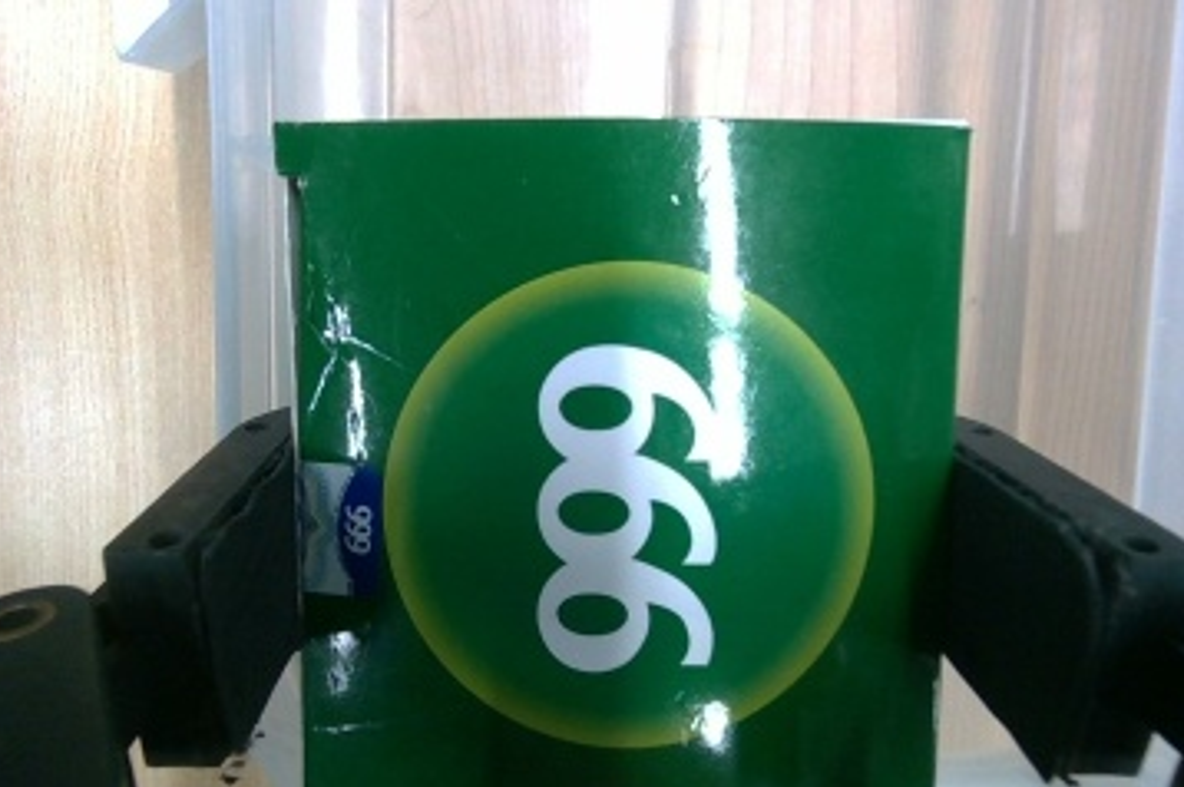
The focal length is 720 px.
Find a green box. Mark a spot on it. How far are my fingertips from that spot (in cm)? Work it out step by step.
Where the fingertips would meet: pixel (598, 438), depth ≈ 11.2 cm
Green box: pixel (620, 448), depth ≈ 7.5 cm
Forward = object depth - fingertip depth = 7.5 - 11.2 = -3.7 cm
Right of the fingertips ≈ -0.1 cm
Down from the fingertips ≈ -0.1 cm
Straight-line distance = √(forward² + right² + down²) = √((-3.7)² + (-0.1)² + (-0.1)²) = 3.7 cm
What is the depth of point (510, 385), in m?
0.075
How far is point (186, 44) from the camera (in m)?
0.128
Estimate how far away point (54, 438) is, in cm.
19.1
